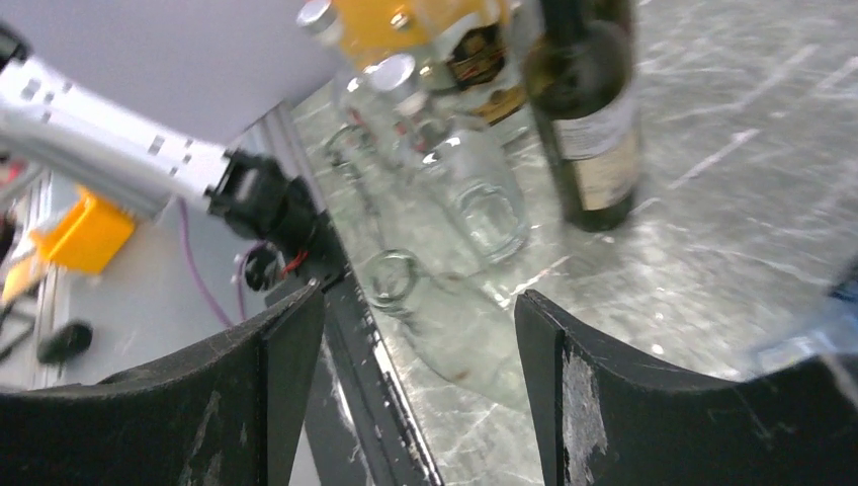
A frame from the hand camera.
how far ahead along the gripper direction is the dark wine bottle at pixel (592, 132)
6.7 in
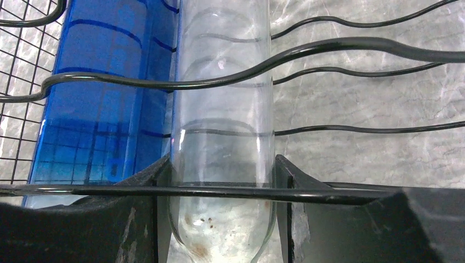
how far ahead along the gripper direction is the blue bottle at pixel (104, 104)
1.2 in
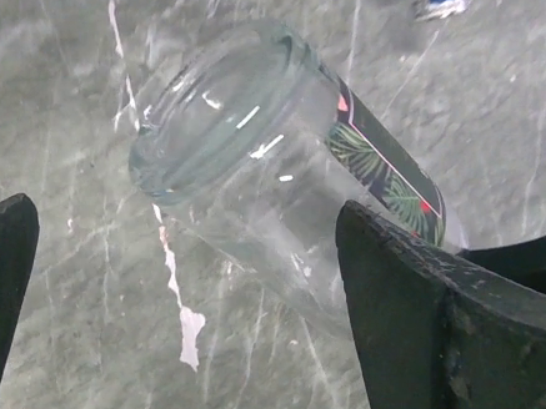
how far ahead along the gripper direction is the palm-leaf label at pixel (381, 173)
1.7 in
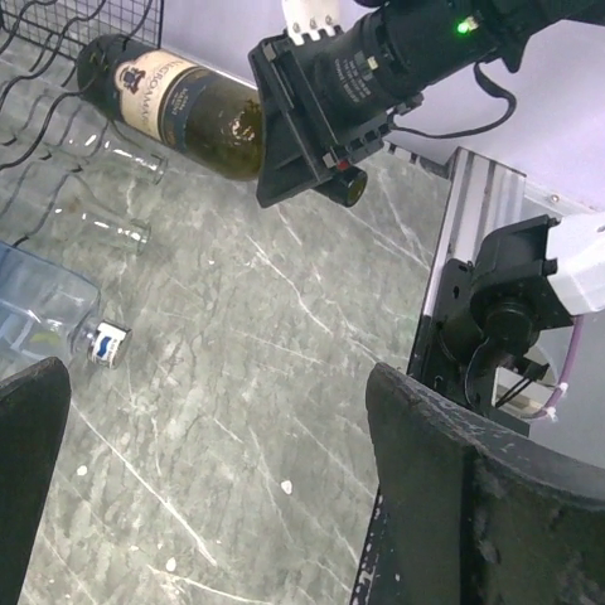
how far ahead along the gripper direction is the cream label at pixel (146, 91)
13.5 in
